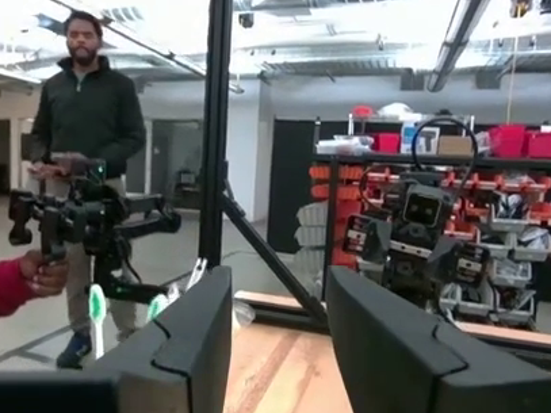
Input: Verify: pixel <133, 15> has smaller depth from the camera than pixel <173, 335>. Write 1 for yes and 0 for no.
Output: 0
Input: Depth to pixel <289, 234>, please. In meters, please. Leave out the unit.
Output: 4.93
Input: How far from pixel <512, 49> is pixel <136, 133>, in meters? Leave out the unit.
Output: 4.07
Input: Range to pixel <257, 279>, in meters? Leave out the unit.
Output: 3.97
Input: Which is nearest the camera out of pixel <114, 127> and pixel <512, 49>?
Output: pixel <114, 127>
